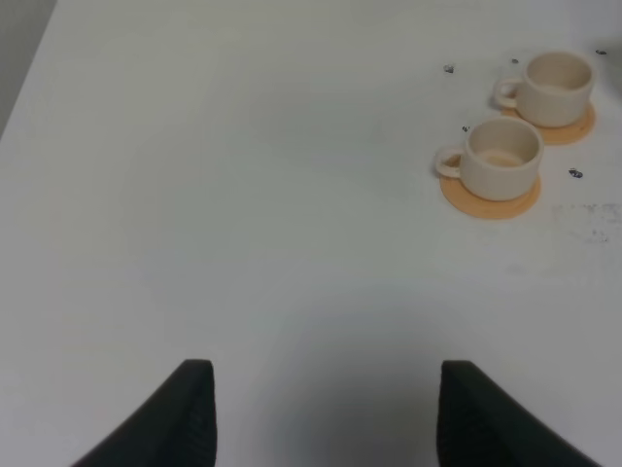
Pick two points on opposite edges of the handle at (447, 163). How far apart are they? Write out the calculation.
Physical span: about 2.1 cm
Edge pixels: (445, 176), (451, 147)
Span in the image = sqrt((451 - 445)^2 + (176 - 147)^2) = 30 px
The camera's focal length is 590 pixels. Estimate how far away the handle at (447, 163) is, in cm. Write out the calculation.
Depth = focal length * physical span / span in the image = 590 * 2.1 / 30 = 41.3 cm
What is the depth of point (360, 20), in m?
0.544
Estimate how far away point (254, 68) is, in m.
0.514
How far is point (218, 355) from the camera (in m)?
0.359
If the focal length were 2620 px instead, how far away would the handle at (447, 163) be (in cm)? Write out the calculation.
Depth = focal length * physical span / span in the image = 2620 * 2.1 / 30 = 183.4 cm
